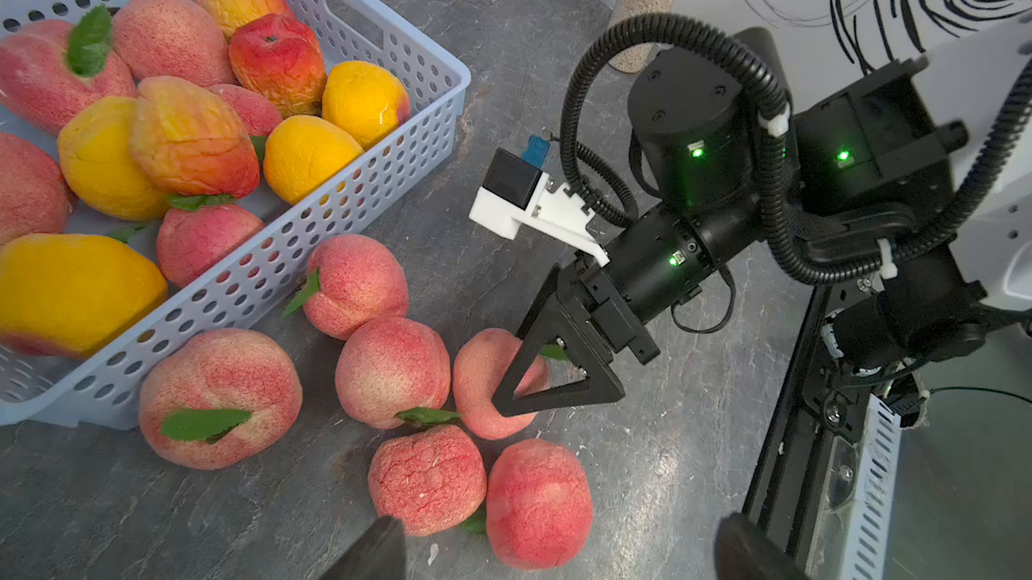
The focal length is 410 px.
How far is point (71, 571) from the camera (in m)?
0.223
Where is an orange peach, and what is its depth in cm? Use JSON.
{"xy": [191, 146], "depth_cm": 24.5}
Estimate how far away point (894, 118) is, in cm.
20.9
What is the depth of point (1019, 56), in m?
0.185
